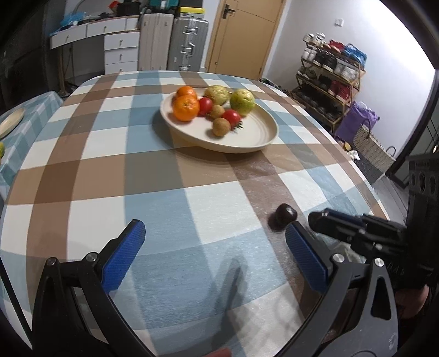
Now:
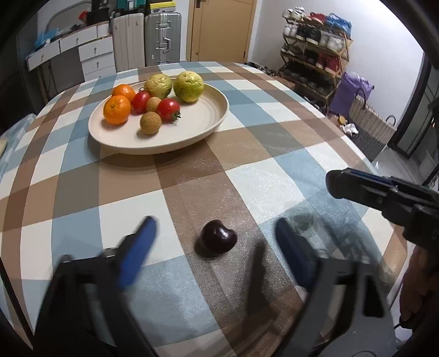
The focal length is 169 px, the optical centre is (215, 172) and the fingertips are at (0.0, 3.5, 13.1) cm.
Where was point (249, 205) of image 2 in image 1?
[295, 199]
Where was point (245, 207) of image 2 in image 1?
[294, 200]
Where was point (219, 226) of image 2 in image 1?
[289, 207]
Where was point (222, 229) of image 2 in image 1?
[291, 209]
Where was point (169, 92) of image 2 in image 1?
[225, 102]
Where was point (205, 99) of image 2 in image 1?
[253, 115]
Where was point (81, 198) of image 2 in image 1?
[161, 179]
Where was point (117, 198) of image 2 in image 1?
[200, 183]
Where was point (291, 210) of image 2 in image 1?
[319, 205]
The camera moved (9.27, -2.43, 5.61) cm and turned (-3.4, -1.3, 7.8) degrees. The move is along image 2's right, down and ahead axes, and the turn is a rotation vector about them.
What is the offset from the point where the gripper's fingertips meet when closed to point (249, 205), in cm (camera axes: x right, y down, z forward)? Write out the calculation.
In image 1: (295, 199)
Lens distortion: too large to triangulate
Depth ≈ 17.0 cm
Right of the camera ≈ 3.6 cm
Down from the camera ≈ 3.4 cm
Offset = (right, down, depth) - fingertips = (3.6, 3.4, 17.0) - (0.0, 3.5, 13.1) = (3.6, -0.1, 3.9) cm
Between the fingers? no
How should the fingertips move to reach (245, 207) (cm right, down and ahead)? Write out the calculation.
In image 1: (294, 200)
Lens distortion: too large to triangulate
Depth ≈ 16.9 cm
Right of the camera = (x - centre x) · depth / focal length = (245 - 215) · 16.9 / 169 = 3.0 cm
Down from the camera = (y - centre y) · depth / focal length = (207 - 172) · 16.9 / 169 = 3.5 cm
Offset = (right, down, depth) - fingertips = (3.0, 3.5, 16.9) - (0.0, 3.5, 13.1) = (3.0, 0.0, 3.8) cm
Between the fingers? no
